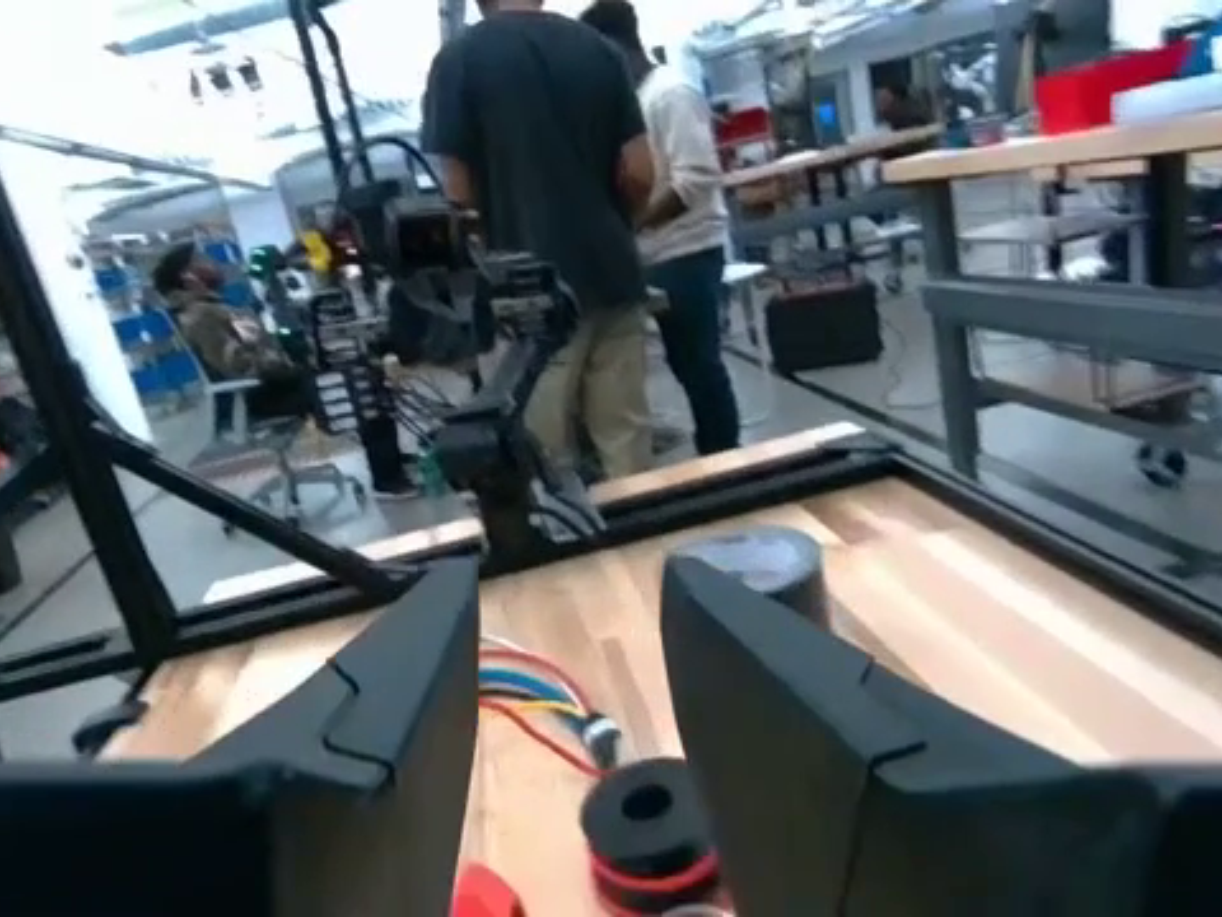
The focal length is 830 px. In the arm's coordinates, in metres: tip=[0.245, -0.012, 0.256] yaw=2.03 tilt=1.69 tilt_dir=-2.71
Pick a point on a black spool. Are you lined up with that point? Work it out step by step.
Black spool: at (642, 824)
Spot straight below the gripper: below the picture
Offset right in the picture ≈ 0.003 m
Offset up in the picture ≈ 0.233 m
Picture right, in the arm's axes = (cos(yaw), sin(yaw)) = (cos(2.03), sin(2.03)) = (-0.443, 0.896)
Picture up, in the arm's axes = (-sin(yaw), cos(yaw)) = (-0.896, -0.443)
Move = offset right × picture right + offset up × picture up = 0.003 × (-0.443, 0.896) + 0.233 × (-0.896, -0.443) = (-0.210, -0.101) m
Target = tip + move = (0.245, -0.012) + (-0.210, -0.101) = (0.035, -0.113) m
Distance to move = √((-0.210)² + (-0.101)²) = 0.233 m
Lined up (within 0.02 m)? 0.233 ≥ 0.02, so no
